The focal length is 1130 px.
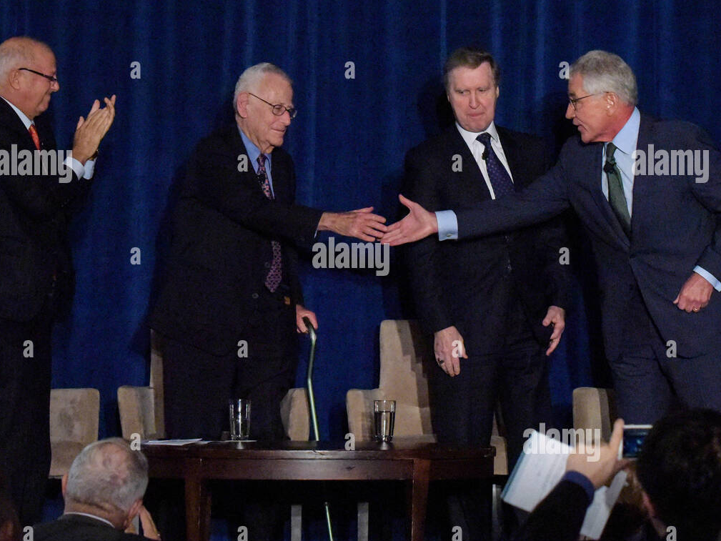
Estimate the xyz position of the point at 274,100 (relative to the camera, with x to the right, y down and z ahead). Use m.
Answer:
(-0.29, -0.58, 3.87)

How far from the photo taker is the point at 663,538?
1818 mm

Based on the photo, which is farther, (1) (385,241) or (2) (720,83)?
(2) (720,83)

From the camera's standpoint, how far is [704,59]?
15.2 feet

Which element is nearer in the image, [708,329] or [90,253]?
[708,329]

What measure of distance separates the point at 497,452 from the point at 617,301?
883mm

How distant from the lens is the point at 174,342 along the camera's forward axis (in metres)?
3.78

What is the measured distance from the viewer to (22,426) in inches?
139

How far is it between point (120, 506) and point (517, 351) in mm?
1969

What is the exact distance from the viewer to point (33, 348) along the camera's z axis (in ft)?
11.8

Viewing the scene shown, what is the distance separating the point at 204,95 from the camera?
4.70 meters

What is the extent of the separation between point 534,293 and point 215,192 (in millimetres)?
1126

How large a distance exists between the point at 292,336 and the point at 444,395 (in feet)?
1.96

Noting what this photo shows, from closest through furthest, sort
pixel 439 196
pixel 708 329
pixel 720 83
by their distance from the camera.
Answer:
pixel 708 329 < pixel 439 196 < pixel 720 83

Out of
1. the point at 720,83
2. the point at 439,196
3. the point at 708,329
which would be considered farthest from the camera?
the point at 720,83

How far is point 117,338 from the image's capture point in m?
4.70

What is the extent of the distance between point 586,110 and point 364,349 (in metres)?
1.57

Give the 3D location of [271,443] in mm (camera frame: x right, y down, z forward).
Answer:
(-283, 548, 3581)

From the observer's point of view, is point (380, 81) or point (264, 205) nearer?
point (264, 205)

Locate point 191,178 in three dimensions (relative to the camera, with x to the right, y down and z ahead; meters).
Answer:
(-0.58, -0.32, 3.89)

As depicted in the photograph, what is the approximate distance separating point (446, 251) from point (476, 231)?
19cm

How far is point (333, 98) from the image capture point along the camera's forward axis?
15.4ft

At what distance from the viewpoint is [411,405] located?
176 inches
